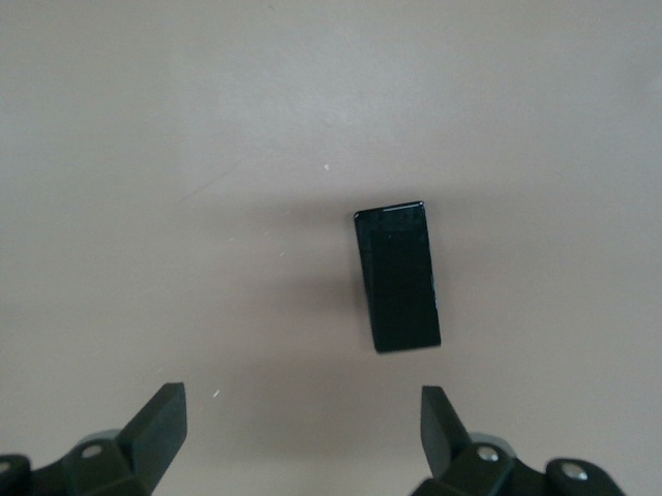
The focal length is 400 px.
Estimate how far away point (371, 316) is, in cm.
42.4
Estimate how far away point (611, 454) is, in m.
0.471
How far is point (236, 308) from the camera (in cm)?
43.0
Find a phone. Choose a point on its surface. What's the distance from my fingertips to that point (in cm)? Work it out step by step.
Where the fingertips would meet: at (307, 395), depth: about 16.4 cm
Phone: at (391, 233), depth: about 40.1 cm
Forward = object depth - fingertip depth = 40.1 - 16.4 = 23.7 cm
Right of the fingertips: about 6.9 cm
Down from the fingertips: about -7.6 cm
Distance = sqrt(forward^2 + right^2 + down^2) = sqrt(23.7^2 + 6.9^2 + (-7.6)^2) = 25.8 cm
